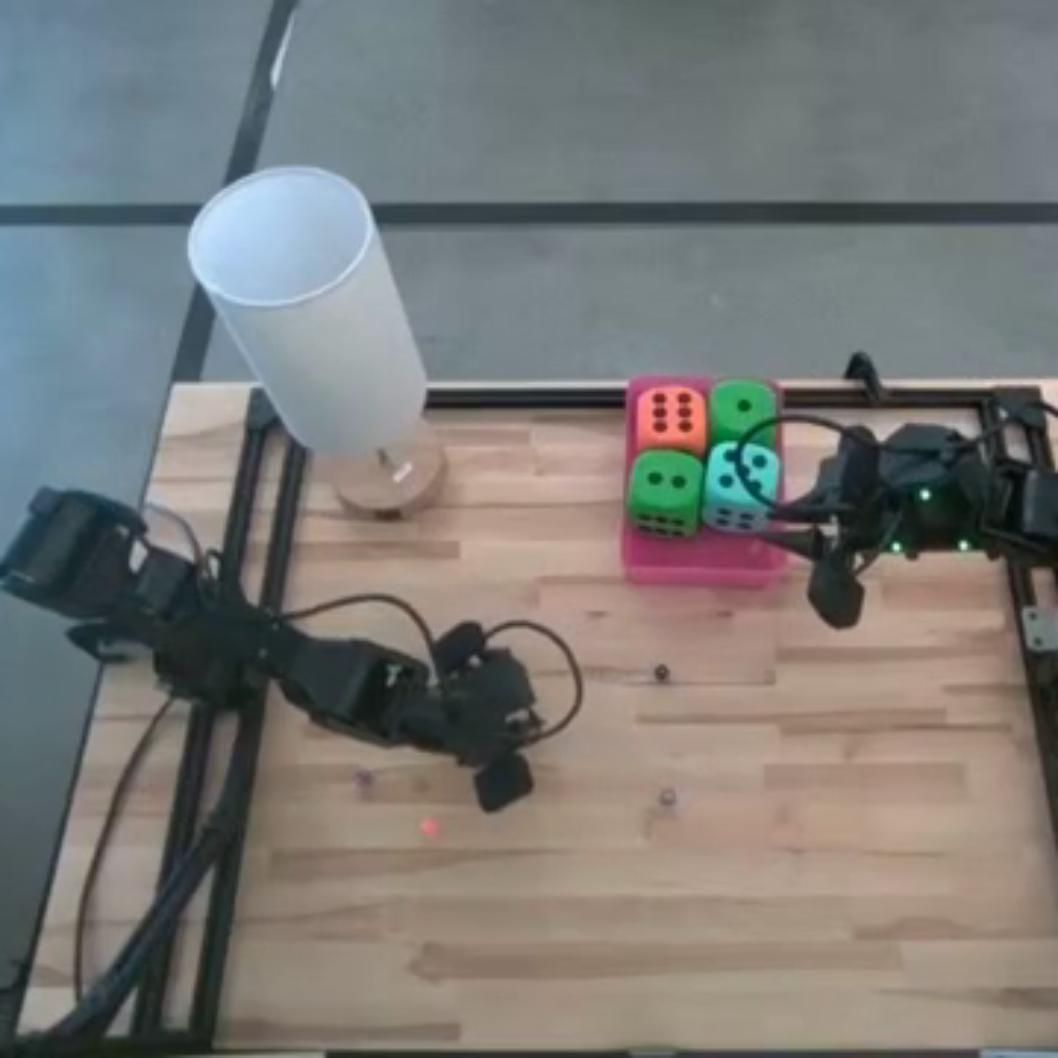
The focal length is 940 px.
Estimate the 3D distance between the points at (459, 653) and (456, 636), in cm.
1.9
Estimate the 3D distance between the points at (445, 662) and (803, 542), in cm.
38.6
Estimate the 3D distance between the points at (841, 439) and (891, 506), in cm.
9.7
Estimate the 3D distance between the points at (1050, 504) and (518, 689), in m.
0.49
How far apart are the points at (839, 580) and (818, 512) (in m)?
0.10
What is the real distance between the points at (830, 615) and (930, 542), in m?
0.11
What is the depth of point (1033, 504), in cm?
74.6
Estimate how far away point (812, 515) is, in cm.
90.0
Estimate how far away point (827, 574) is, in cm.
81.0
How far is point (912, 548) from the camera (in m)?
0.82
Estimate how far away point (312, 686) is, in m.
0.77
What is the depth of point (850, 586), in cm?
82.5
